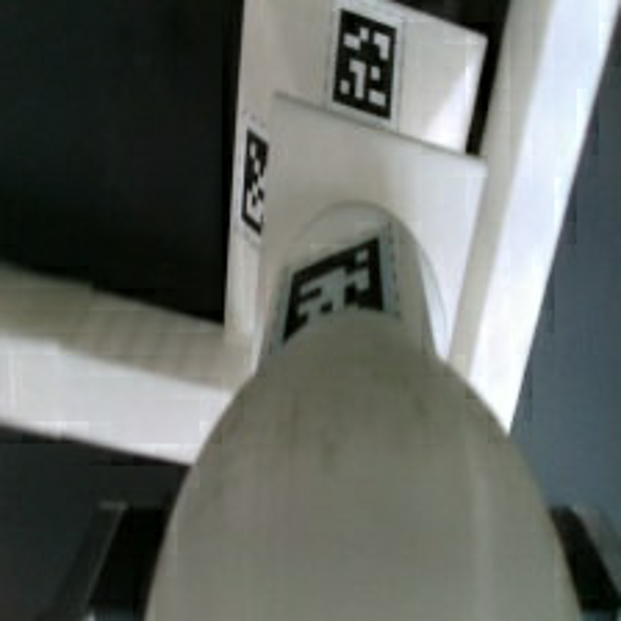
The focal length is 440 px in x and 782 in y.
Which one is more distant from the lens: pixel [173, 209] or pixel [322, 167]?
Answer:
Pixel [173, 209]
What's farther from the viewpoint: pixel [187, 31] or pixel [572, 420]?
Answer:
Pixel [572, 420]
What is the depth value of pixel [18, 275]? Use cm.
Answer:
18.0 cm
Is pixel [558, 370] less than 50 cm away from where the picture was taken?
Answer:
Yes
